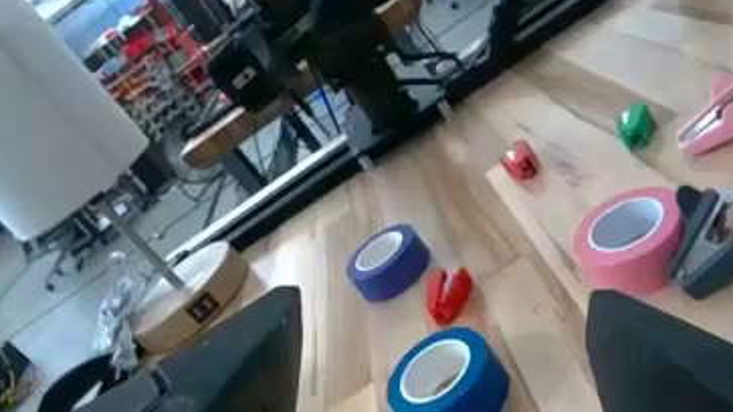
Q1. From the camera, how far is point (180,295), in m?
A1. About 0.692 metres.

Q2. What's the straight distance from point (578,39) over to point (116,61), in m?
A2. About 4.478 metres.

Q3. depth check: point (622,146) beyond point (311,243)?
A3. No.

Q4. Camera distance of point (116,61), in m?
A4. About 4.621 metres.

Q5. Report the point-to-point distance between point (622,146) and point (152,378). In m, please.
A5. About 0.443 metres.

